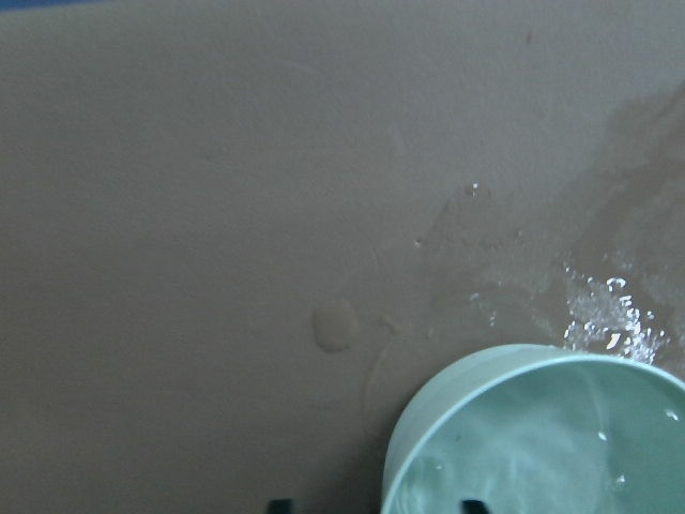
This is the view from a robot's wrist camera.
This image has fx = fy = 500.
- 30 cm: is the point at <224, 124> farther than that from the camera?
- No
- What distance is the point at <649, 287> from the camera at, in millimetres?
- It's 192 mm away.
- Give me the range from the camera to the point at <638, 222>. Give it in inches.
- It's roughly 7.4 in from the lens.
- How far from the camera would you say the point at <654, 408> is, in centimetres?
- The point at <654, 408> sits about 18.0 cm away.
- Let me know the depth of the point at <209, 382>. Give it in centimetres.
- I'd estimate 17.9 cm.
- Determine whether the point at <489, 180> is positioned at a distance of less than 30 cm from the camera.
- Yes
